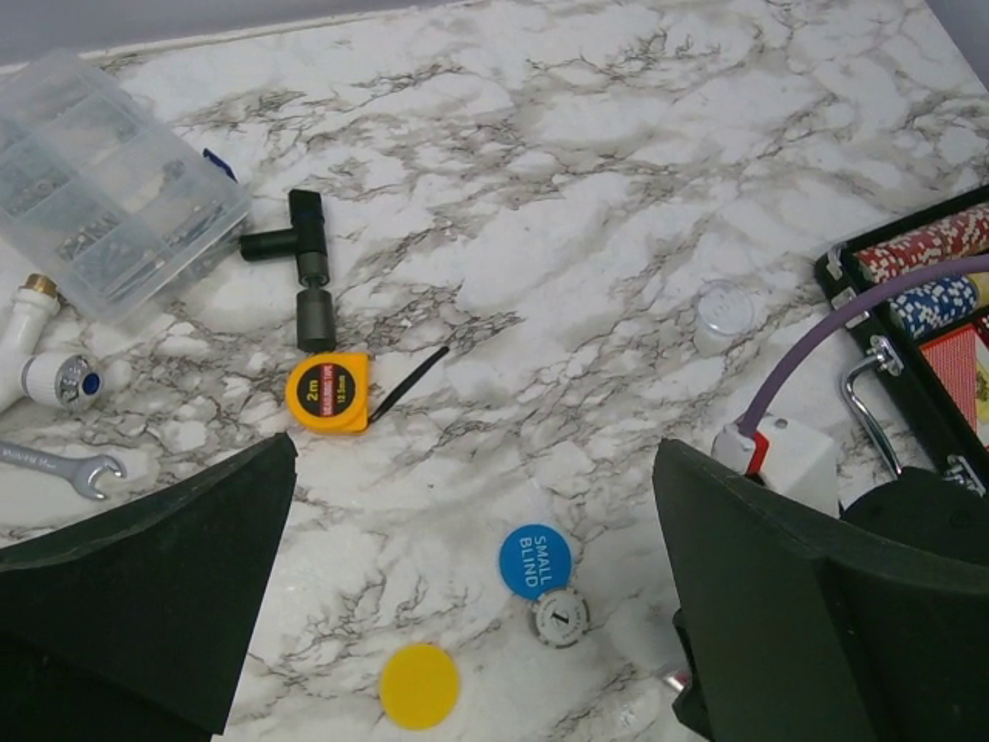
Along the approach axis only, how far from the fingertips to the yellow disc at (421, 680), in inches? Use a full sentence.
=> Measured along the approach axis, the fingertips are short of the yellow disc at (421, 680) by 0.7 in.
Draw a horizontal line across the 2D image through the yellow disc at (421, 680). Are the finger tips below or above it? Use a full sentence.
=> In the 2D image, the finger tips are above the yellow disc at (421, 680).
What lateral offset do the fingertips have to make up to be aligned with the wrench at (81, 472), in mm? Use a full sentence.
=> With respect to the gripper tips, the lateral displacement of the wrench at (81, 472) is 273 mm to the left.
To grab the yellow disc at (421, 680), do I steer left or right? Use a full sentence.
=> To reach the yellow disc at (421, 680), the hand has to go left.
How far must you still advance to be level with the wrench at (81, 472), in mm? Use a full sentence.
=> The approach-axis offset between the TCP and the wrench at (81, 472) is 128 mm.
